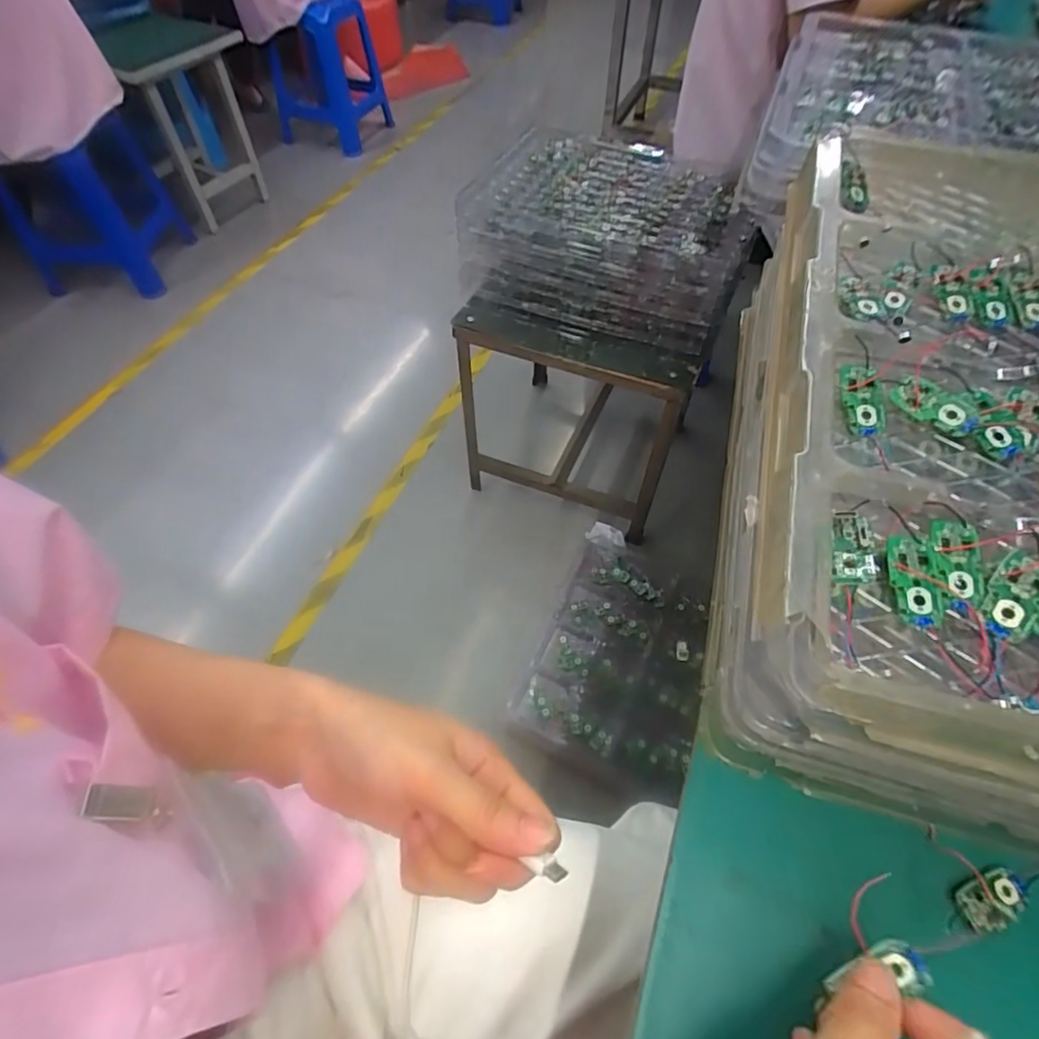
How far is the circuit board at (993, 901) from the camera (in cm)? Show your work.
Edge pixels: (950, 898), (1027, 898)
Actual span ≈ 3.5 cm
Apparent span = 1027 − 950 = 77 px
Focal length ≈ 560 px
Depth = focal length × actual span / apparent span = 560 × 3.5 / 77 = 25.5 cm
